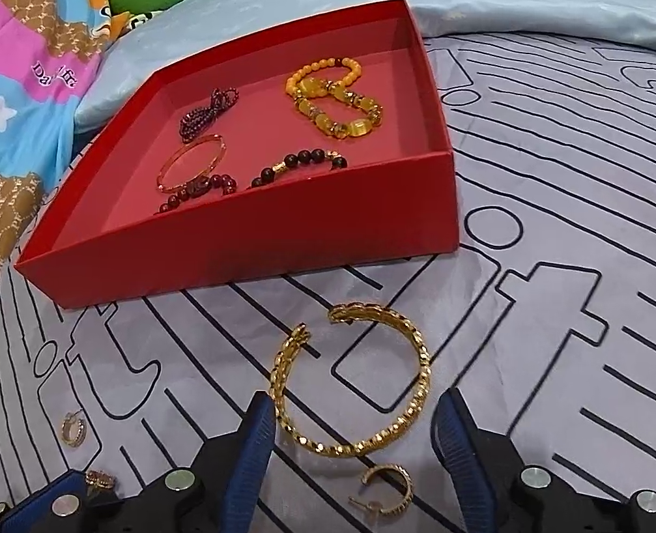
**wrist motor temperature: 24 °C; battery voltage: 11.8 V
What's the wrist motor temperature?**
24 °C

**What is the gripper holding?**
Nothing; a gold bangle lies between its open jaws

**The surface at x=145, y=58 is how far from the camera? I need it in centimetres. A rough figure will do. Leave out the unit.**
43

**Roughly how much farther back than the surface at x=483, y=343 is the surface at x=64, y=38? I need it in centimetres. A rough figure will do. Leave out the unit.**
39

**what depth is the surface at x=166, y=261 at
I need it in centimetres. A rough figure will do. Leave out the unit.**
18

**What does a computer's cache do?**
It keeps frequently used data close at hand so it can be accessed faster.

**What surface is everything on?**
A grey sheet with black line patterns

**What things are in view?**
Red box, beaded bracelets, bangles, gold hoop earrings, patterned sheet, colorful fabric

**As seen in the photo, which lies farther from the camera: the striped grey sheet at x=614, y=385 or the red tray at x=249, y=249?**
red tray

